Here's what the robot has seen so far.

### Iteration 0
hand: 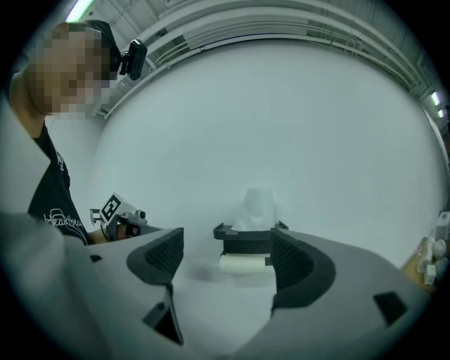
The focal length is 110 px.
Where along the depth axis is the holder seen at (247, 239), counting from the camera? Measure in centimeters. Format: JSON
{"result_cm": 20}

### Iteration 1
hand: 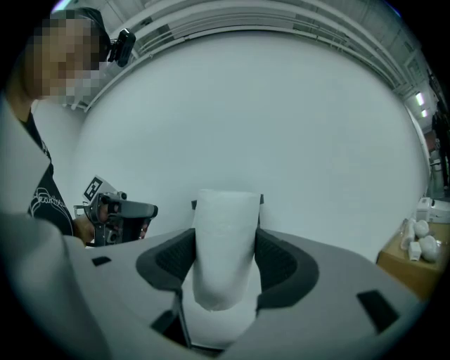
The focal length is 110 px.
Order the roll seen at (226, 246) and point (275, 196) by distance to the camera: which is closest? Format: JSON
{"result": "roll seen at (226, 246)"}
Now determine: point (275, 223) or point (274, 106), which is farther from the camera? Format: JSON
{"result": "point (274, 106)"}

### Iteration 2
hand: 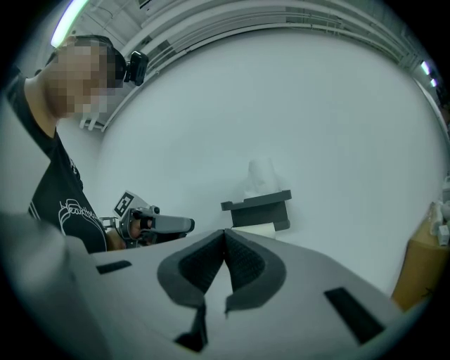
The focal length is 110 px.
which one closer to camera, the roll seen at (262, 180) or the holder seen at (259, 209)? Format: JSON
{"result": "roll"}
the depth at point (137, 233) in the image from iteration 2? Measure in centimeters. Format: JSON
{"result_cm": 16}
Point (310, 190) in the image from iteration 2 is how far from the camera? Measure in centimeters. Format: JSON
{"result_cm": 27}
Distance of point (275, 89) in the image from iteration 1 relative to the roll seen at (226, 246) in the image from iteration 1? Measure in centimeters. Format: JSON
{"result_cm": 58}
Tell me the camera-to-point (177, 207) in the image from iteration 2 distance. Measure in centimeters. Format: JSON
{"result_cm": 41}
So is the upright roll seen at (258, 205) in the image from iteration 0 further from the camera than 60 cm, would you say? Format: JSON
{"result": false}
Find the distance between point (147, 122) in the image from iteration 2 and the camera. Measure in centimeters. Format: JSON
{"result_cm": 62}
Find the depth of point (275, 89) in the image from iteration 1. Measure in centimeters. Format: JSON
{"result_cm": 36}
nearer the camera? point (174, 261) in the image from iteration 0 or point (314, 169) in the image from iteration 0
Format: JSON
{"result": "point (174, 261) in the image from iteration 0"}
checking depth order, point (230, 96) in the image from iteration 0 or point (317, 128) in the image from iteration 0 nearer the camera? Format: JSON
{"result": "point (317, 128) in the image from iteration 0"}
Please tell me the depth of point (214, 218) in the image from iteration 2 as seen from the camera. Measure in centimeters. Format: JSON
{"result_cm": 35}
